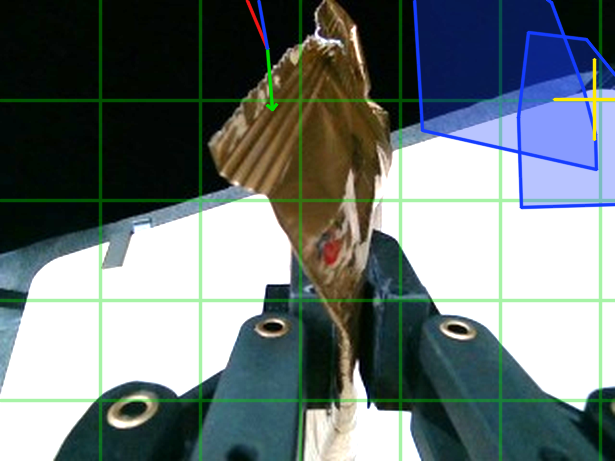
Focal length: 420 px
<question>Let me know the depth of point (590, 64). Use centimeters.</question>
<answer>112.6</answer>
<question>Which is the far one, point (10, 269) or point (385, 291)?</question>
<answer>point (10, 269)</answer>
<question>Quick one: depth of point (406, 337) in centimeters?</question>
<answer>7.7</answer>
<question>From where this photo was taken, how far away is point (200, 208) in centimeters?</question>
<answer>114.5</answer>
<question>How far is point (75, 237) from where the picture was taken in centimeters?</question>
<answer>123.1</answer>
